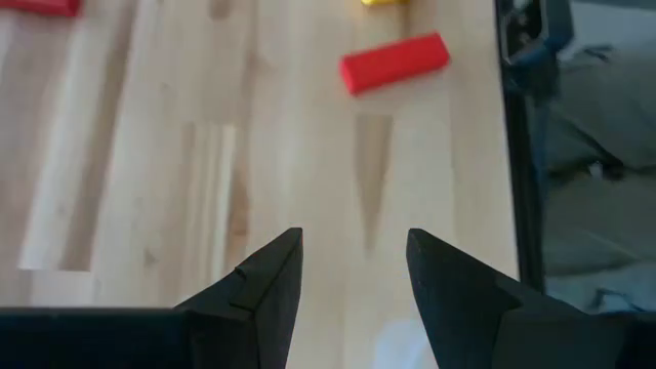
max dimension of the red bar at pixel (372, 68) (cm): 9
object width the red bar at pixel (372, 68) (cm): 3
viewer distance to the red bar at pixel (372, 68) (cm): 27
